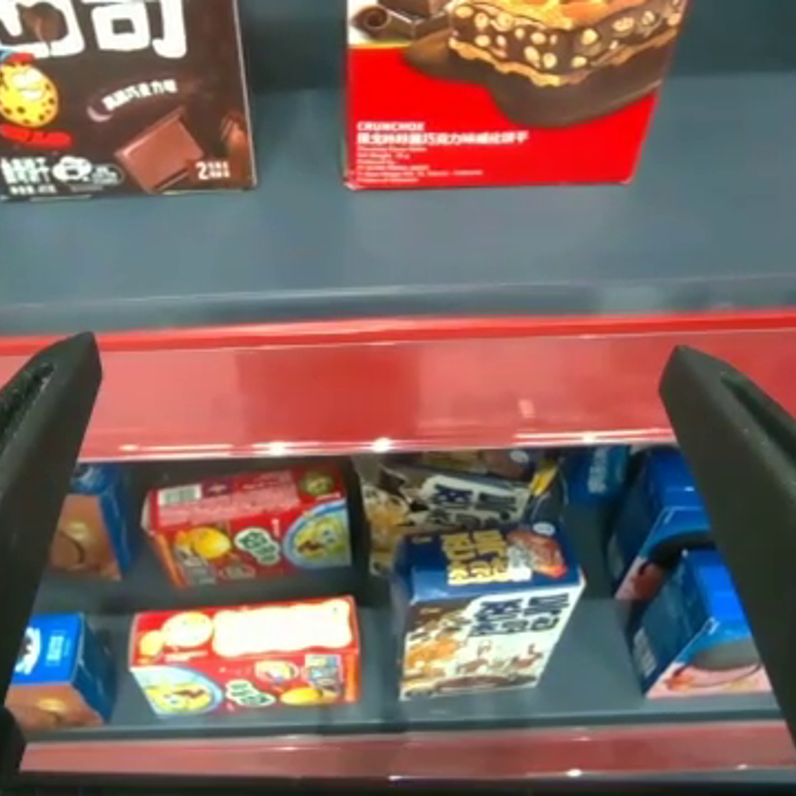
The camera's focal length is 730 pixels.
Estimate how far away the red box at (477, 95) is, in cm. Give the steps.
True size ≈ 9.8 cm
Endpoints: (348, 95), (655, 95)
Size in pixels = 655 - 348 = 307 px
Distance from the camera = focal length · true size / size in pixels = 730 · 9.8 / 307 = 23.3 cm
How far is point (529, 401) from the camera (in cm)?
22.6
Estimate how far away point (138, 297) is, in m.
0.229
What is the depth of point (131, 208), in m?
0.260
